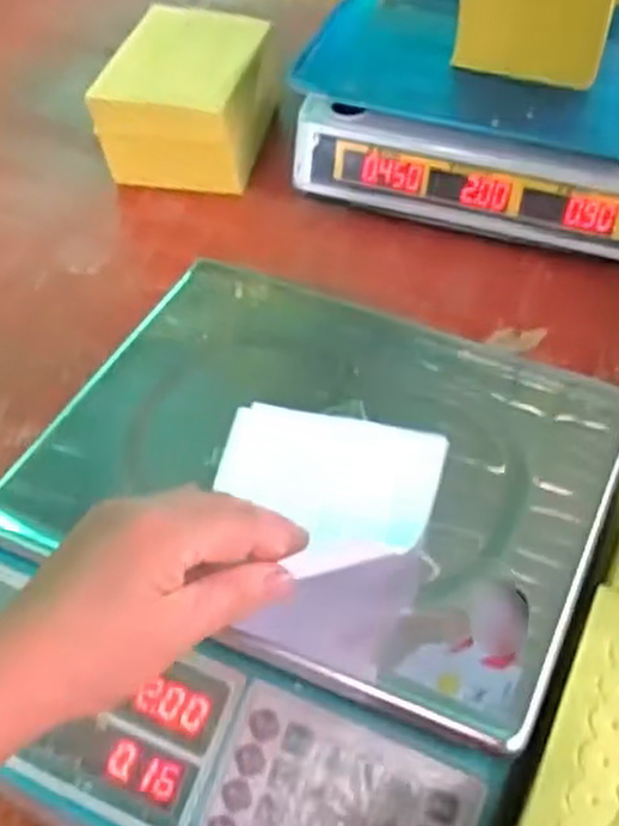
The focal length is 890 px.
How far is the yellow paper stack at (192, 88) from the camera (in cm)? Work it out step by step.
Edges: (84, 99), (276, 99)
True size ~ 17.1 cm
Size in pixels = 276 - 84 = 192 px
Depth = focal length * true size / size in pixels = 890 * 17.1 / 192 = 79.3 cm
